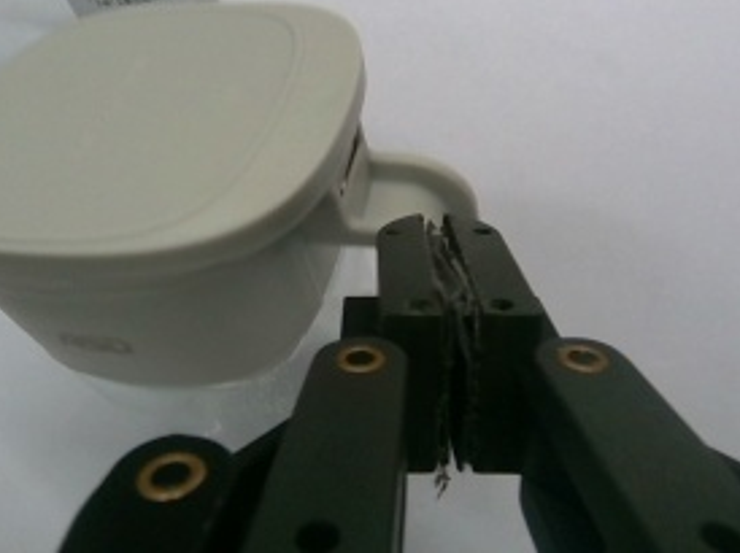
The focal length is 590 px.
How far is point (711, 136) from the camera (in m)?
0.24
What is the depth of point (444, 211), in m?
0.12
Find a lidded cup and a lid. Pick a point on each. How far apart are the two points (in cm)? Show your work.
Lidded cup: pixel (136, 136), depth ≈ 11.4 cm
Lid: pixel (82, 79), depth ≈ 12.9 cm
Gap across the image ≈ 2.4 cm
Depth gap = 12.9 - 11.4 = 1.5 cm
Straight-line distance = √(gap across the image² + depth gap²) = √(2.4² + 1.5²) = 2.8 cm
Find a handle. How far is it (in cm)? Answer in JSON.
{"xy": [419, 182], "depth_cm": 11.5}
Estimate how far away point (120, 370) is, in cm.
12.3
